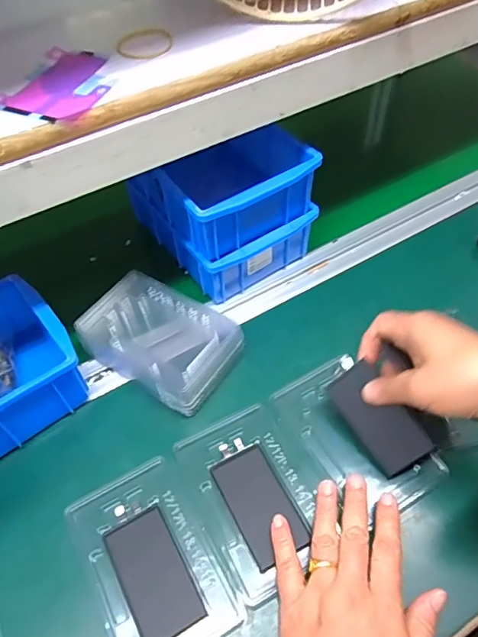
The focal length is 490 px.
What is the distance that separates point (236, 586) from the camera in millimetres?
342

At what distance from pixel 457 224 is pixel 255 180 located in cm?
22.5

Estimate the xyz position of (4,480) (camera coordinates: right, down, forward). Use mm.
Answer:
(-188, 129, 392)

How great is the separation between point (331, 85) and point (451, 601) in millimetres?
394

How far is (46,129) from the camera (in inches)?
11.77

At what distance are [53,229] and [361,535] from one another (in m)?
0.423

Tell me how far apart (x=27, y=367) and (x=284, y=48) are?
1.141ft

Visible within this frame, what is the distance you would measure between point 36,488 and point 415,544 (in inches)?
11.53

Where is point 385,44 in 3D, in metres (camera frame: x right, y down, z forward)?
(0.121, -0.224, 0.402)

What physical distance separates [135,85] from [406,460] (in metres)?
0.332

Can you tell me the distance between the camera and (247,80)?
1.145 ft

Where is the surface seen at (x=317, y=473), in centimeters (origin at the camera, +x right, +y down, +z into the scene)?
(6.2, 12.3, 38.7)

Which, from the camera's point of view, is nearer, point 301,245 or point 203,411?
point 203,411

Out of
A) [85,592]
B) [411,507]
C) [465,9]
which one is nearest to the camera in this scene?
[85,592]

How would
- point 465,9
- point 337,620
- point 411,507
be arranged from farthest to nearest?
point 465,9 → point 411,507 → point 337,620

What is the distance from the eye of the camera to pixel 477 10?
423 millimetres

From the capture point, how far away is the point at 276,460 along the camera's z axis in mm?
390

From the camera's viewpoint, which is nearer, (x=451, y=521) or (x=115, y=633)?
(x=115, y=633)

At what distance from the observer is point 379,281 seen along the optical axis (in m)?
0.539

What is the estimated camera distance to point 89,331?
442mm

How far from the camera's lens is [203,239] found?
1.416 feet

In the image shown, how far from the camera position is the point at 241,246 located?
45.4cm

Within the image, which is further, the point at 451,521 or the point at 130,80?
the point at 451,521
